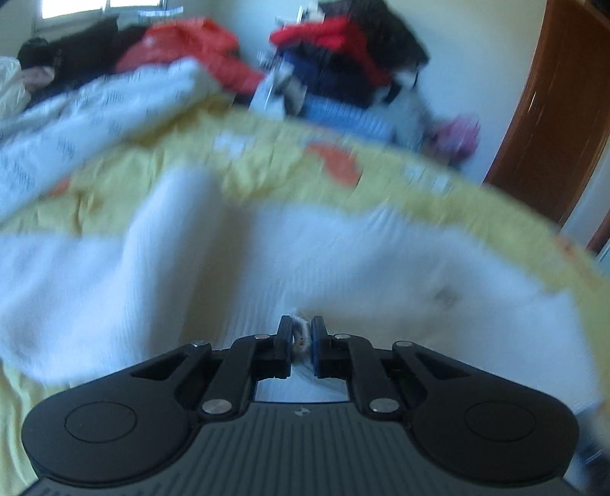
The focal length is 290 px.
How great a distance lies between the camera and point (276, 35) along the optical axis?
1.332 meters

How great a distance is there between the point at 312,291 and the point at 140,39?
862mm

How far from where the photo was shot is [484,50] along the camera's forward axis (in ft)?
4.311

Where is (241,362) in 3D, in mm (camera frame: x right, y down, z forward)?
(-18, 33, 81)

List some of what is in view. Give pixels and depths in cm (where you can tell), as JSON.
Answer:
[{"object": "white ribbed knit sweater", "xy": [343, 267], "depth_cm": 25.1}, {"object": "yellow bedcover", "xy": [267, 160], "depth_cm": 36.0}, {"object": "rumpled white quilt", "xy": [95, 111], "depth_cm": 28.6}, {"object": "brown wooden door", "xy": [553, 115]}]

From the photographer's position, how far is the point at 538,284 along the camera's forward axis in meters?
0.320

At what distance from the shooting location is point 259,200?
0.303m

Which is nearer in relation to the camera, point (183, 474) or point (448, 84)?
point (183, 474)

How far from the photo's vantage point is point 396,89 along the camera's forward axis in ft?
4.712

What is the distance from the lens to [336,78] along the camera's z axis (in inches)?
48.15

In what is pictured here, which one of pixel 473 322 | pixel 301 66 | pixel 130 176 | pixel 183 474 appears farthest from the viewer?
pixel 301 66

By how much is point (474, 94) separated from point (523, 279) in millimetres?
1959

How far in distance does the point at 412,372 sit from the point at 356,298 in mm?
157

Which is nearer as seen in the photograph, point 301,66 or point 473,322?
point 473,322

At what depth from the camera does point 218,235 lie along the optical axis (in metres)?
0.222

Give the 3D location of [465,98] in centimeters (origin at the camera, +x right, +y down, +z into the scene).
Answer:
(119.0, -113.4, 159.7)

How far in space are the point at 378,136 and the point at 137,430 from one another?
2.275ft

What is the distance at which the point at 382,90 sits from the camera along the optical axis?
1.422m
